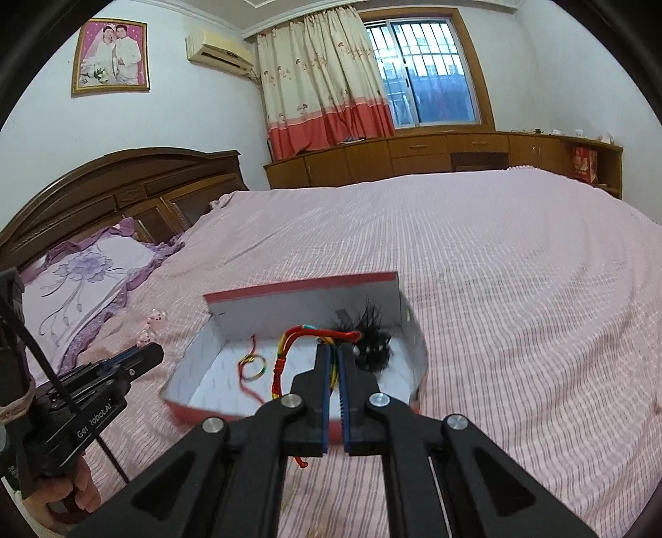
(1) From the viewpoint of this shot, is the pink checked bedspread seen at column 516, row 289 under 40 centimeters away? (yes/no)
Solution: Yes.
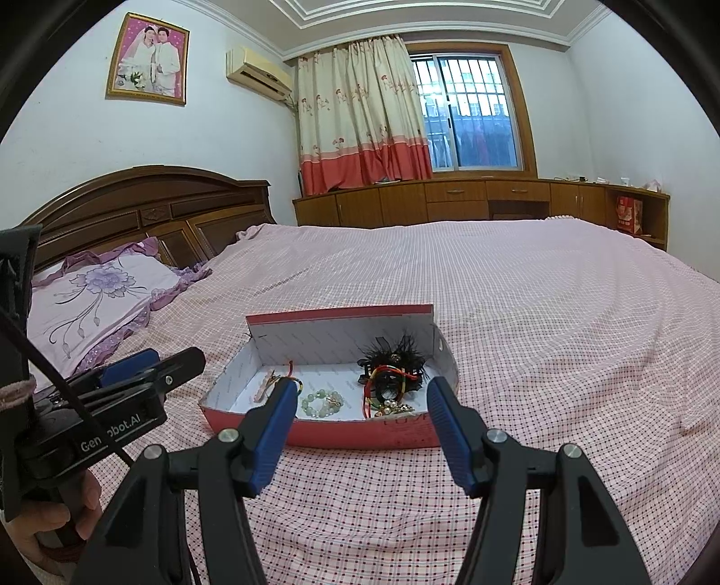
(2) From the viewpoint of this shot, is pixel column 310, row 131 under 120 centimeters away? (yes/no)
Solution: No.
